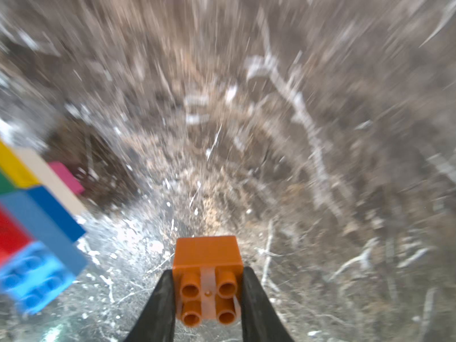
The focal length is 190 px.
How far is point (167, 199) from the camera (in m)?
0.196
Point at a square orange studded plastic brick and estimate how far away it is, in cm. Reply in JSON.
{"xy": [207, 266], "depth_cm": 8.6}
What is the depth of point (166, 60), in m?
0.180
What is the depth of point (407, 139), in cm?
22.0
